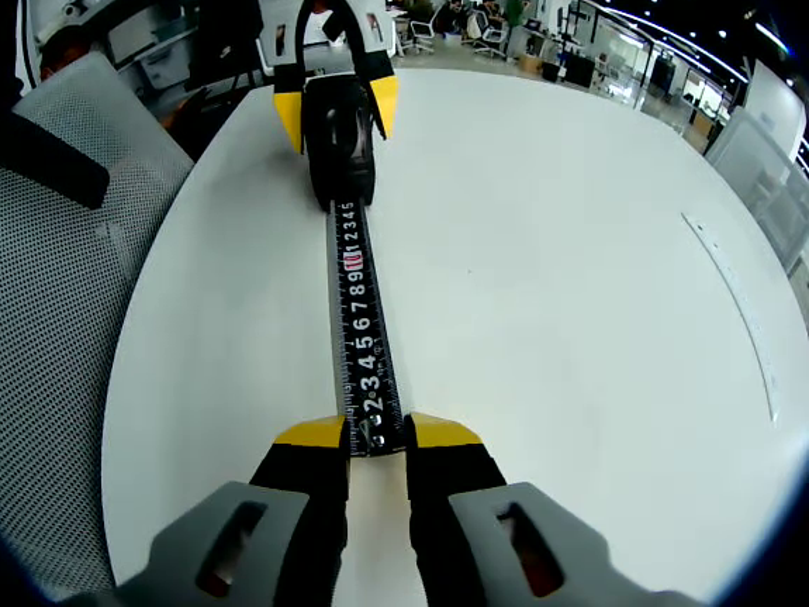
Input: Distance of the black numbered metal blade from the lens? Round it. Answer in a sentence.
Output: Relative to the camera, the black numbered metal blade sits at a depth of 12cm.
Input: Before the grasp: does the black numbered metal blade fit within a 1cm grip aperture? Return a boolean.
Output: false
